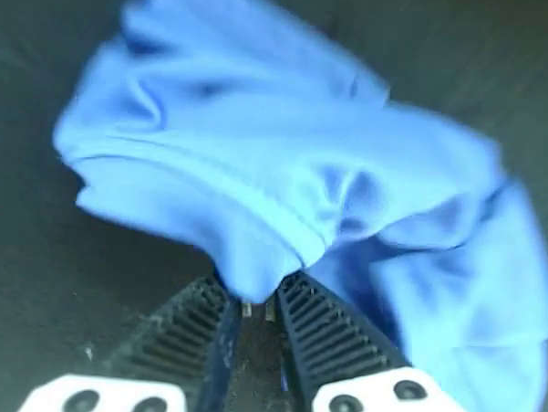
[INFO] pixel (15, 204) z distance from camera (meters): 0.20
[INFO] pixel (9, 22) z distance from camera (meters): 0.18
[INFO] pixel (483, 90) z distance from camera (meters): 0.19
